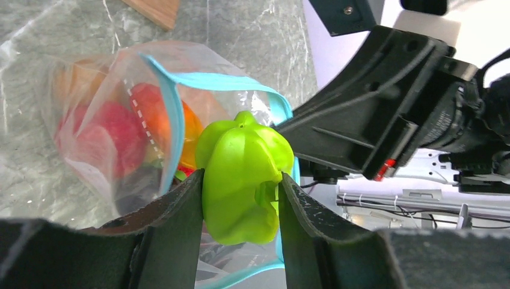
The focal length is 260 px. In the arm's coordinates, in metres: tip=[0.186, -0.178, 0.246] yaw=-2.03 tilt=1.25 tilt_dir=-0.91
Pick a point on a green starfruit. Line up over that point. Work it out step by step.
Green starfruit: at (243, 153)
Going straight down, the gripper lands at: (243, 176)
Offset right in the picture ≈ -0.015 m
Offset up in the picture ≈ 0.012 m
Picture right, in the arm's axes = (cos(yaw), sin(yaw)) = (cos(-2.03), sin(-2.03)) = (-0.443, -0.896)
Picture up, in the arm's axes = (-sin(yaw), cos(yaw)) = (0.896, -0.443)
Move = offset right · picture right + offset up · picture up = -0.015 · (-0.443, -0.896) + 0.012 · (0.896, -0.443) = (0.017, 0.008) m
Goal = tip + move = (0.186, -0.178) + (0.017, 0.008) = (0.203, -0.170) m
Distance to move = √(0.017² + 0.008²) = 0.019 m
Lined up already (within 0.02 m)? 0.019 < 0.02, so yes
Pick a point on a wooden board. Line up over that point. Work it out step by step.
Wooden board: at (163, 14)
Going straight down, the gripper lands at: (243, 176)
Offset right in the picture ≈ 0.076 m (measured parallel to the ground, though from here the point appears left of the landing spot)
Offset up in the picture ≈ 0.233 m
Picture right, in the arm's axes = (cos(yaw), sin(yaw)) = (cos(-2.03), sin(-2.03)) = (-0.443, -0.896)
Picture up, in the arm's axes = (-sin(yaw), cos(yaw)) = (0.896, -0.443)
Move = offset right · picture right + offset up · picture up = 0.076 · (-0.443, -0.896) + 0.233 · (0.896, -0.443) = (0.175, -0.171) m
Goal = tip + move = (0.186, -0.178) + (0.175, -0.171) = (0.361, -0.349) m
Distance to move = √(0.175² + (-0.171)²) = 0.245 m
Lined up already (within 0.02 m)? 0.245 ≥ 0.02, so no
